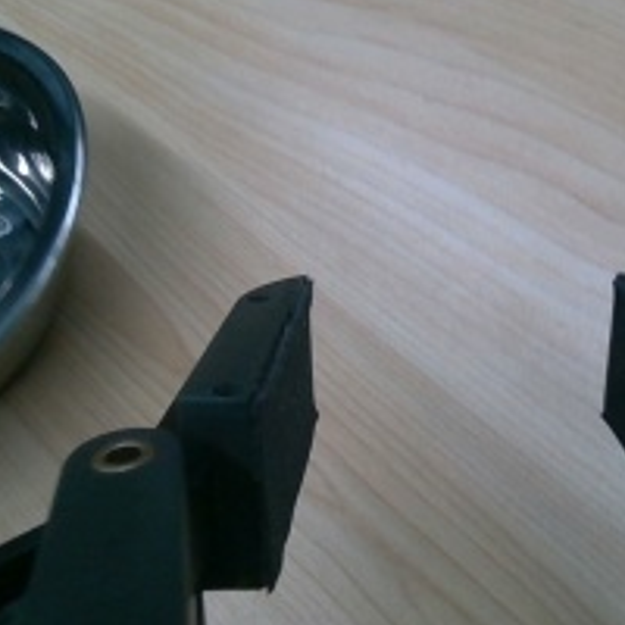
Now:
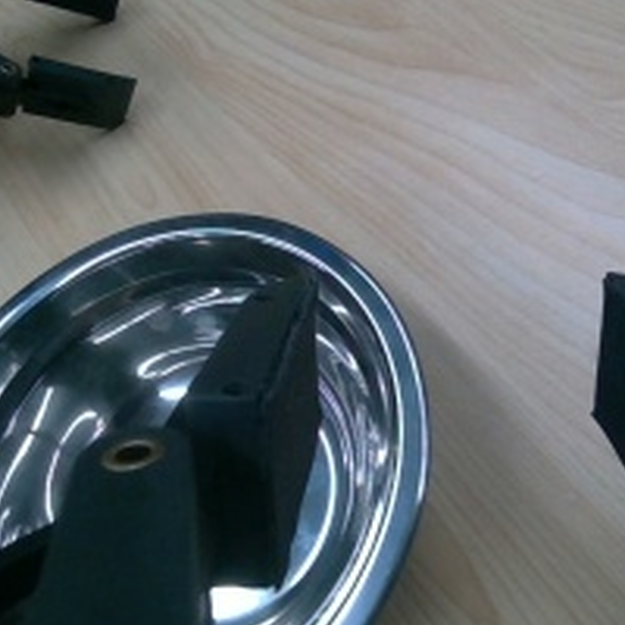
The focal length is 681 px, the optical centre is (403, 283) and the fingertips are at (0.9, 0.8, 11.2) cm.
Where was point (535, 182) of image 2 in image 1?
[253, 11]
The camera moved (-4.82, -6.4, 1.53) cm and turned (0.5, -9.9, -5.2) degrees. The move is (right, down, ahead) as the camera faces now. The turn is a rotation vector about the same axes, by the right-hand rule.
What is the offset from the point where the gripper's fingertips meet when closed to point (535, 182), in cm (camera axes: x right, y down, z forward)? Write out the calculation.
In image 1: (253, 11)
Lens distortion: small
With the camera's turn undone = (253, 11) rotated by (-0.5, 9.9, 5.2) degrees = (397, 16)
Parallax in y = 16 - 182 = -166 px
Pixels from centre = 16 - 283 = -267 px
Depth = (focal length · move down - pixels from centre · move ahead) / parallax = (681 · (-6.4) - (-267) · 1.53) / (-166) = (-4358.4 - (-408.51)) / (-166) = -3949.89 / (-166) = 23.8 cm
Right of the camera = (x - centre x) · depth / focal length = (535 - 403) · 23.8 / 681 = 4.6 cm
Down from the camera = (y - centre y) · depth / focal length = (182 - 283) · 23.8 / 681 = -3.5 cm
From the fingertips = (right, down, depth) - fingertips = (4.6, -3.5, 23.8) - (0.9, 0.8, 11.2) = (3.7, -4.3, 12.6) cm
Between the fingers? no
